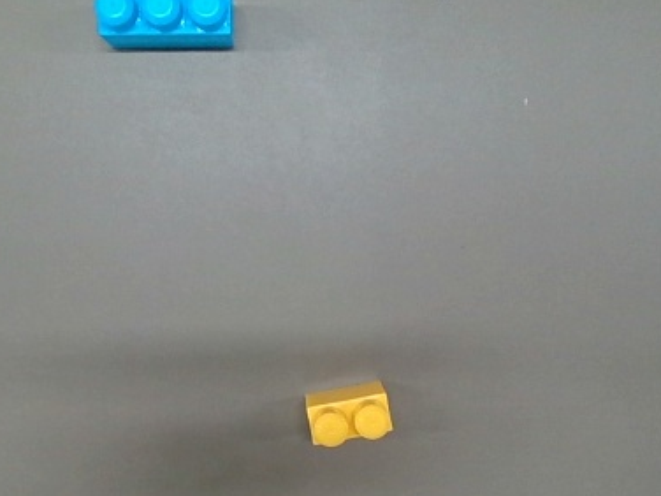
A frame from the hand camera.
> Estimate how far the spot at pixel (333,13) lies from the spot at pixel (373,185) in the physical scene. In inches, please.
Around 5.2 inches.
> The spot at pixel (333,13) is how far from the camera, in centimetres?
Somewhere near 53.3 centimetres.
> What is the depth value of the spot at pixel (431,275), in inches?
Approximately 21.7 inches.
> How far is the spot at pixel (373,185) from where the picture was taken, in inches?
Roughly 21.4 inches from the viewpoint.
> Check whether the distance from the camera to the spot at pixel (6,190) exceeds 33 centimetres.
Yep
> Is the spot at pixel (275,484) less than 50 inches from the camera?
Yep
